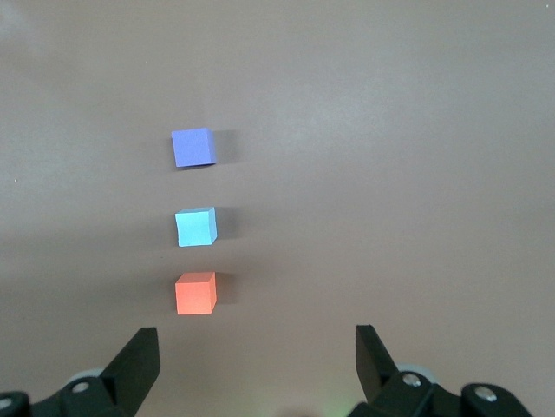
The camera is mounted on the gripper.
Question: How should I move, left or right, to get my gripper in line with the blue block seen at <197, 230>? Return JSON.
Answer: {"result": "left"}

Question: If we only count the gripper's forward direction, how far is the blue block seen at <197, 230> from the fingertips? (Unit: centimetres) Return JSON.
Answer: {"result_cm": 41.7}

